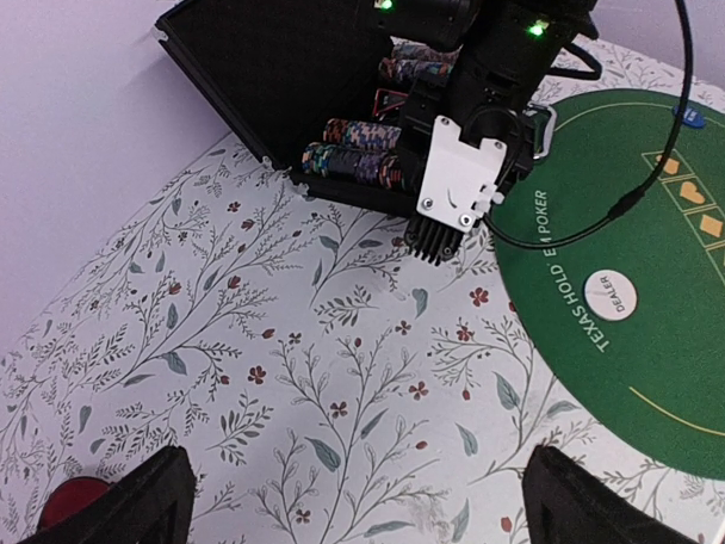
Looking through the camera, the point at column 409, row 236 is about 0.25 meters away.
The nearer to the camera, of the point at column 640, row 276 and the point at column 112, row 30, is the point at column 640, row 276.
Weighing the point at column 61, row 414 against the point at column 233, row 166 for camera distance, the nearer is the point at column 61, row 414.
From the lens, the point at column 372, row 265 is about 0.37 meters away.
The camera is separated from the point at column 388, row 378 by 0.31 meters.
